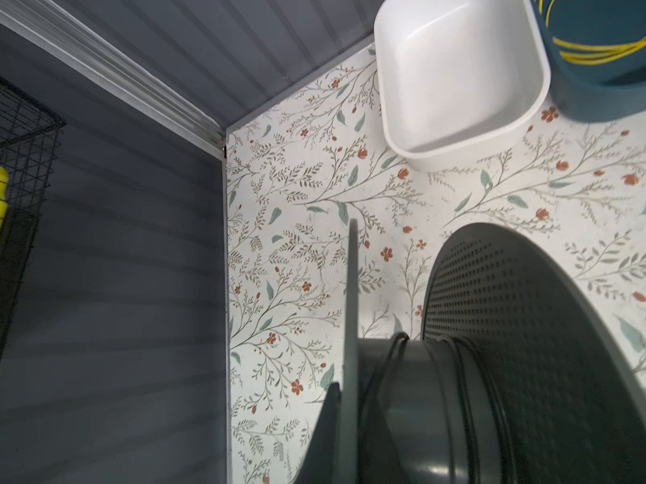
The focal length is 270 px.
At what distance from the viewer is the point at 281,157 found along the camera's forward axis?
49.0cm

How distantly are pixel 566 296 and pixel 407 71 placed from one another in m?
0.403

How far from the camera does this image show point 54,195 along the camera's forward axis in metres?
0.376

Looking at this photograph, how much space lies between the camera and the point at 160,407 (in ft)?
1.323

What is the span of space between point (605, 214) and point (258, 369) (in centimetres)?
45.5

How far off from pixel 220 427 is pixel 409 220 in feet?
1.429

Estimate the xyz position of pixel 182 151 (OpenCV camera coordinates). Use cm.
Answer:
(-27.3, -16.7, 56.4)

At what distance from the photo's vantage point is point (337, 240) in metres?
0.391

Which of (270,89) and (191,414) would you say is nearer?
(191,414)

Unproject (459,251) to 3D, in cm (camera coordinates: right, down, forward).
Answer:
(7.7, 0.5, 14.7)

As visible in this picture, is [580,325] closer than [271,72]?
Yes

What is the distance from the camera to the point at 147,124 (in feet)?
1.698

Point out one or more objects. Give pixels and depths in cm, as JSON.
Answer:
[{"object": "black spool", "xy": [527, 334], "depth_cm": 8.6}]

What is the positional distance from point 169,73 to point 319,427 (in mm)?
610

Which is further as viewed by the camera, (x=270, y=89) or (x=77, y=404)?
(x=270, y=89)

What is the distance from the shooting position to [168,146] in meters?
0.543

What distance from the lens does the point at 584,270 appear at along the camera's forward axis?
0.238 metres

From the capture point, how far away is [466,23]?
34.9 centimetres
